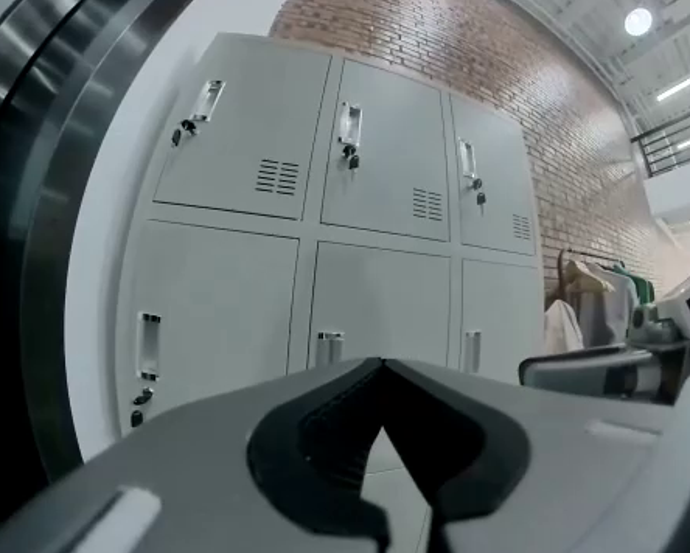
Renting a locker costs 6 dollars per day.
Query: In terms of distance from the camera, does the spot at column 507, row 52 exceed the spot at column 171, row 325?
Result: yes
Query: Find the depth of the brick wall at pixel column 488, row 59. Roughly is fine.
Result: 1128 mm
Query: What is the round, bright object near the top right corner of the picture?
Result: It is a glowing ceiling light.
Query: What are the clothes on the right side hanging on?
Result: A clothes rack
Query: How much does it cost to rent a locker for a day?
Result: Renting a locker costs 6 dollars per day.
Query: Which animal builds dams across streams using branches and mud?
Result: The beaver
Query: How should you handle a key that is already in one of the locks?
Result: Grip it gently by its head and turn it without bending it sideways.
